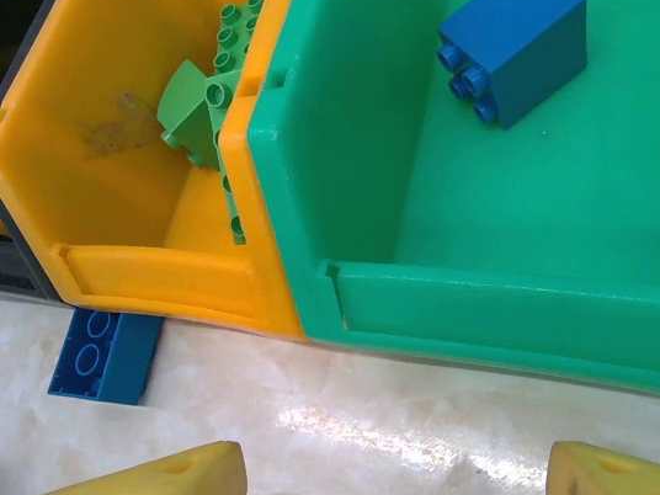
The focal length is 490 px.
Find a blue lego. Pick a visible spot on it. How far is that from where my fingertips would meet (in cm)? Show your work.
Where the fingertips would meet: pixel (397, 466), depth ≈ 9.3 cm
Blue lego: pixel (107, 352), depth ≈ 20.0 cm
Ahead = object depth − fingertip depth = 20.0 − 9.3 = 10.7 cm
Right of the fingertips ≈ -12.0 cm
Down from the fingertips ≈ -0.6 cm
Total distance = √(ahead² + right² + down²) = √(10.7² + (-12.0)² + (-0.6)²) = 16.1 cm
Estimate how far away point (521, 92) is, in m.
0.170
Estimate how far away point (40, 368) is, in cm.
24.3
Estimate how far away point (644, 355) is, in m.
0.111
